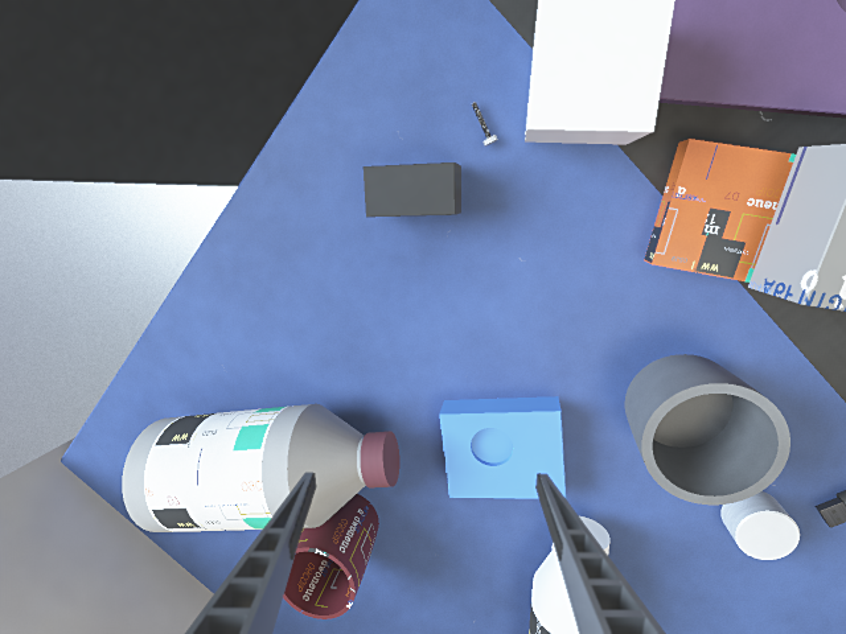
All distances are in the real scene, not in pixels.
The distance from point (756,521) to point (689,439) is 5.0 cm.
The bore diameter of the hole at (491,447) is 2.4 cm.
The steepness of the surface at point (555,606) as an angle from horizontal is 41 degrees.
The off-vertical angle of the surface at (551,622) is 53 degrees.
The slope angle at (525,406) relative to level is 89 degrees.
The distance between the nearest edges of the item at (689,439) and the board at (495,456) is 3.5 cm.
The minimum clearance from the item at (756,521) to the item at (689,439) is 3.2 cm.
